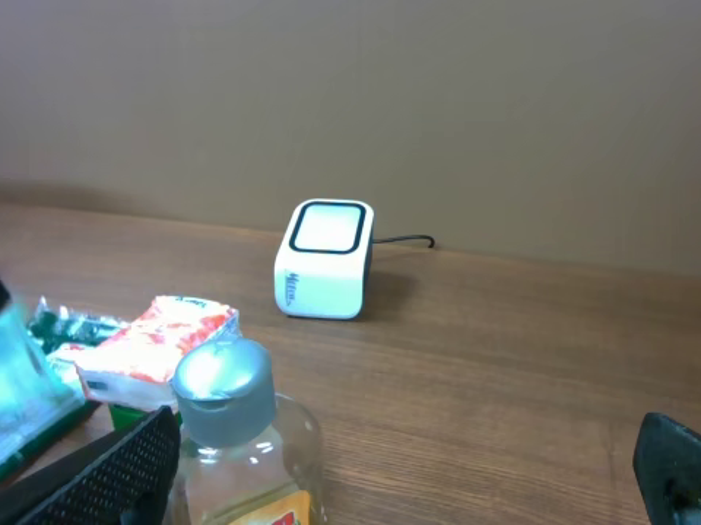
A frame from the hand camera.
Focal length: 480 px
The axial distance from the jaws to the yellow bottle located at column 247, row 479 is 0.05 m.
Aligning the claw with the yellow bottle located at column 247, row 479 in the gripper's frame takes 0.06 m left and 0.07 m down.
